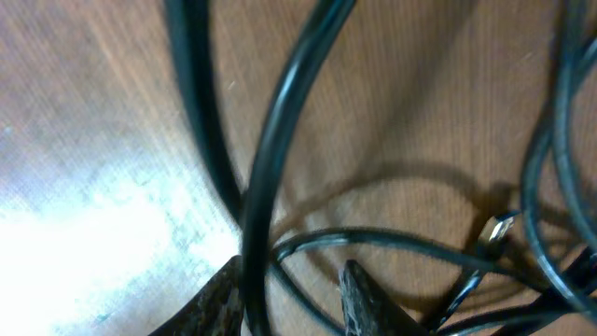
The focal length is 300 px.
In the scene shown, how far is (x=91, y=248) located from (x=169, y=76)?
75 millimetres

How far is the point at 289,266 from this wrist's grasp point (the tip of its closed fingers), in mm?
32

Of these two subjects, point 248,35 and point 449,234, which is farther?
point 449,234

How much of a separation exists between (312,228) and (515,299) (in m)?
0.12

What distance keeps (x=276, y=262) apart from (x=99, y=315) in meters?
0.08

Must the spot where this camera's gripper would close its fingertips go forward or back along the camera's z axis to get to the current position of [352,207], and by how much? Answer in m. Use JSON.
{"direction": "forward", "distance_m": 0.021}

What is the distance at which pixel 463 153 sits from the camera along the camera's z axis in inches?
4.33

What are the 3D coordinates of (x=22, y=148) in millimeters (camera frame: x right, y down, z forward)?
(-86, -6, 95)

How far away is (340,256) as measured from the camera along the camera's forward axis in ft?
0.41

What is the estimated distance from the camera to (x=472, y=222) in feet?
0.41

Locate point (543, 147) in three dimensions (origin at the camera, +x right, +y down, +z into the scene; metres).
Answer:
(0.092, -0.007, 0.111)

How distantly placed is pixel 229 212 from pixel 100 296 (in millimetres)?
69

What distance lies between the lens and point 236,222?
11.4cm

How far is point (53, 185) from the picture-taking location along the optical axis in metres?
0.10

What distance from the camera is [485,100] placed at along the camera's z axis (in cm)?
10.2

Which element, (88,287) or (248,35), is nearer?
(248,35)

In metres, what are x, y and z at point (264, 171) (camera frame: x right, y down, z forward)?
(-0.011, 0.002, 0.102)

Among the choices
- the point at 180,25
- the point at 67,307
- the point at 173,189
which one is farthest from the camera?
the point at 67,307

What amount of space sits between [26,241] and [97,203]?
0.107ft

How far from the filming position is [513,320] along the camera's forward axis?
139 millimetres

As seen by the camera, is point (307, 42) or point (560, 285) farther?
point (560, 285)

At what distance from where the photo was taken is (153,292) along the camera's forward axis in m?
0.13

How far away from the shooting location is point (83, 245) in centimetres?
11.3

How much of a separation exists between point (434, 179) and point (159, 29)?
10.4cm

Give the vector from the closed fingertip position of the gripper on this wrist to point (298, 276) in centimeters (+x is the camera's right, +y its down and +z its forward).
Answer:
(0.1, 1.2, 3.4)

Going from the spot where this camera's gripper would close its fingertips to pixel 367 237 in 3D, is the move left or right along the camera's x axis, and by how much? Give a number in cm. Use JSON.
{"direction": "right", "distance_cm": 2.8}

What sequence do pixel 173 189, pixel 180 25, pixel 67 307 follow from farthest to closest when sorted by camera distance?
pixel 67 307 → pixel 173 189 → pixel 180 25
